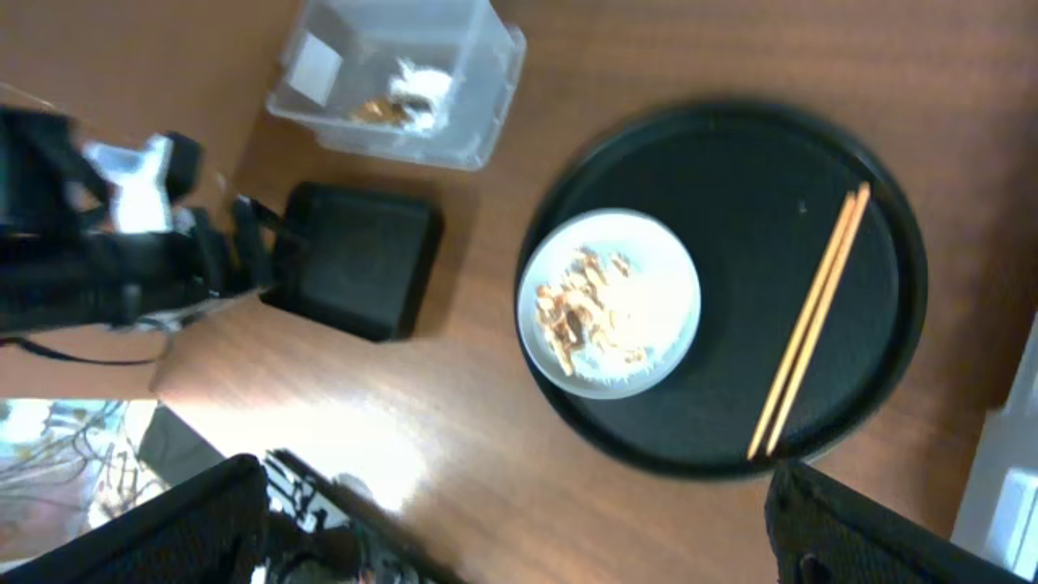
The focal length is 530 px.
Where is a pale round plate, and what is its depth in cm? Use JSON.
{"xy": [621, 232], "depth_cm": 54.5}
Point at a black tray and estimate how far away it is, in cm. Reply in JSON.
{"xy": [740, 171], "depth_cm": 50.7}
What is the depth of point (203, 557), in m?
0.078
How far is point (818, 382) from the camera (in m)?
0.441
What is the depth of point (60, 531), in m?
2.240
